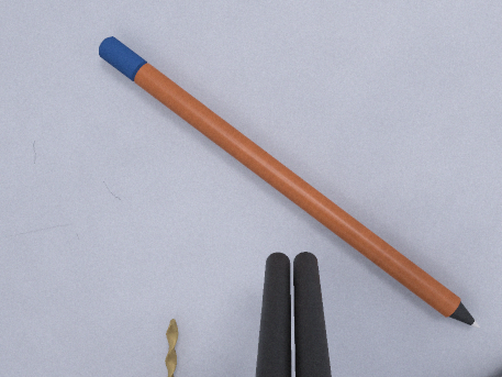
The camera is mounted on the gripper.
In the wrist camera frame, the gripper points at the pen at <283, 180> by going up.
